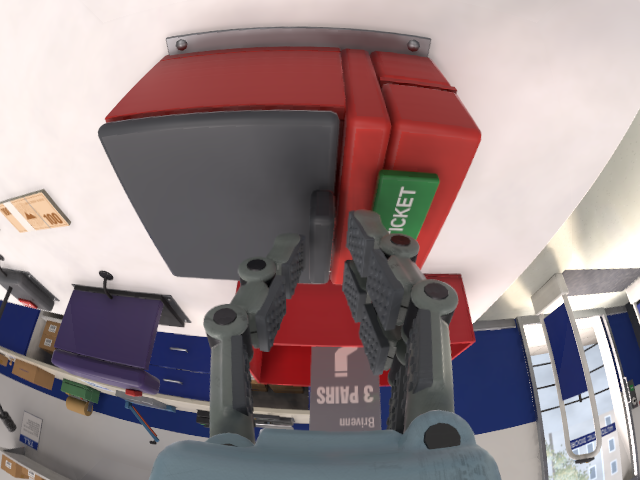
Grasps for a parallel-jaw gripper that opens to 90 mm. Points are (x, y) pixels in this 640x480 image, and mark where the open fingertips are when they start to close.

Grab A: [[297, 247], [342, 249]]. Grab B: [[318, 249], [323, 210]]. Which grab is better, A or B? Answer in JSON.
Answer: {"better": "A", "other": "too_narrow"}

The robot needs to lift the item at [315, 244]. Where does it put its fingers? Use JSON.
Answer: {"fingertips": [[289, 230], [351, 231]]}

